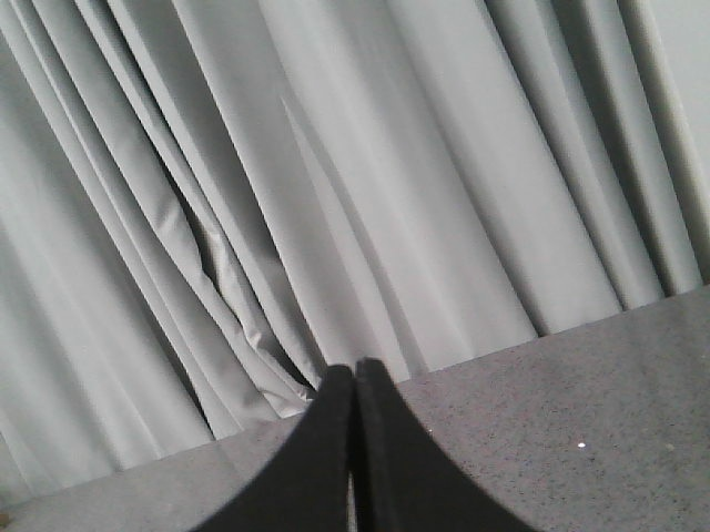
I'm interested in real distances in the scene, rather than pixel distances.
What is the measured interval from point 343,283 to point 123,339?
1.162 ft

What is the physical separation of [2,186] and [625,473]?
883 millimetres

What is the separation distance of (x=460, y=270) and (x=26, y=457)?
0.805 m

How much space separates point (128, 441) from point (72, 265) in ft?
1.027

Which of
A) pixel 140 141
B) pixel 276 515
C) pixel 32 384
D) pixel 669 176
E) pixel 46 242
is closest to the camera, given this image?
pixel 276 515

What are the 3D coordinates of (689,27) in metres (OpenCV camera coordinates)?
(0.364, -0.250, 0.601)

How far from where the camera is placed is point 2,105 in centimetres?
77.4

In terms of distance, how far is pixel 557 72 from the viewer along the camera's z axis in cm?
63.4

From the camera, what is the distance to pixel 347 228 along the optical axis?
77.1cm

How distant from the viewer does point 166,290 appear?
0.790 metres

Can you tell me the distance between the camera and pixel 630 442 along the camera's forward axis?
465 millimetres

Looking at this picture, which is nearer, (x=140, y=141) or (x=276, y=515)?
(x=276, y=515)

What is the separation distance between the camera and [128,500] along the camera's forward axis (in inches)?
31.10

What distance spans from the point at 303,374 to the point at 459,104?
1.423 ft

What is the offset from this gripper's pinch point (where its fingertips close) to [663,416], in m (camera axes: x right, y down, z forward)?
(0.266, 0.110, 0.361)

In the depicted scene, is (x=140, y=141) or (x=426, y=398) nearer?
(x=426, y=398)

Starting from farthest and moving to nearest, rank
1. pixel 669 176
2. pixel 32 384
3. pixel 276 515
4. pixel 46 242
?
pixel 32 384, pixel 46 242, pixel 669 176, pixel 276 515

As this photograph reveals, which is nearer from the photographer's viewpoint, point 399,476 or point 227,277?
point 399,476

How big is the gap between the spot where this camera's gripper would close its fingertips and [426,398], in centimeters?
60.5

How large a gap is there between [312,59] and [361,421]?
68.7cm

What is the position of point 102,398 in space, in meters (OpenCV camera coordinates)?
(-0.425, 0.239, 0.909)

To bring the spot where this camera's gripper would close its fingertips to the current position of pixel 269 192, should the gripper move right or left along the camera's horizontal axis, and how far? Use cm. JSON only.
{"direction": "left", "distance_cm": 12.2}

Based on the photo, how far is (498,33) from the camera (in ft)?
2.122

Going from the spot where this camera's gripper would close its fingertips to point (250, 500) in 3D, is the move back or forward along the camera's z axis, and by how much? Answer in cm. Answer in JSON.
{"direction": "back", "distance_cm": 4.9}

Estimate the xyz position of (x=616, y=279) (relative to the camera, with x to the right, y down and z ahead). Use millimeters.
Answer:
(326, 32, 692)

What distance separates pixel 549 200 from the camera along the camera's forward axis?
67.4 centimetres

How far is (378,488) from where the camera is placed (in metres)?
0.073
